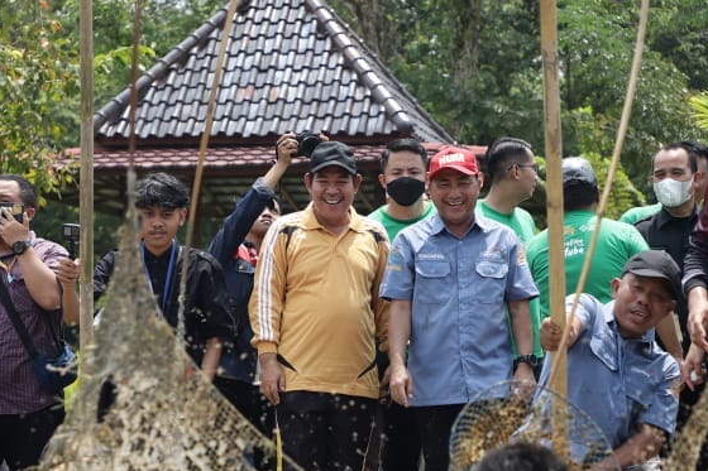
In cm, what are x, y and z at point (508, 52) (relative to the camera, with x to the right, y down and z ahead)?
(206, -244, 2053)

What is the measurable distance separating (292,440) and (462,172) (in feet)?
3.91

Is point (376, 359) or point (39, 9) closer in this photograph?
point (376, 359)

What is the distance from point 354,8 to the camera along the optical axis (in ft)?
61.7

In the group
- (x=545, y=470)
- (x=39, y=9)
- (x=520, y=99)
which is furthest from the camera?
(x=520, y=99)

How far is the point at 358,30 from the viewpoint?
19408mm

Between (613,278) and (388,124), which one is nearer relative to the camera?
(613,278)

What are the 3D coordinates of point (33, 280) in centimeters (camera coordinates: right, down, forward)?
(-124, 18, 587)

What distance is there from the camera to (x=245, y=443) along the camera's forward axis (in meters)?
3.61

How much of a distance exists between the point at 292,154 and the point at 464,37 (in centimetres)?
1426

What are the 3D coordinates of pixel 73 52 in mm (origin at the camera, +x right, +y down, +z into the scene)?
(-2234, -1461, 12187)

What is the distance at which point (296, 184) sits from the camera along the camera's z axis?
12.2m

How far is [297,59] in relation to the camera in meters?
13.2

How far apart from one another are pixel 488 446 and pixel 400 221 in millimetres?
2381

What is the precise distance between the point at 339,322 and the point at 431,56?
1574 cm

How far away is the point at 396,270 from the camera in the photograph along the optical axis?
5719mm

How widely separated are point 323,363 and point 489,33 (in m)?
15.2

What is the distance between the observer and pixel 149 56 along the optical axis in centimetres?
1751

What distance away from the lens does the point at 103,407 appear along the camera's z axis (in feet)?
14.6

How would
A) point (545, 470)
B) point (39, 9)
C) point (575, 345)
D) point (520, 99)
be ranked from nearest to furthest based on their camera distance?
point (545, 470), point (575, 345), point (39, 9), point (520, 99)

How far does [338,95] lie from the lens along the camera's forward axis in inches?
499

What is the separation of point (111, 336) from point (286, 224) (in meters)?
2.60

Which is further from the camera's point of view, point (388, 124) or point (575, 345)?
point (388, 124)
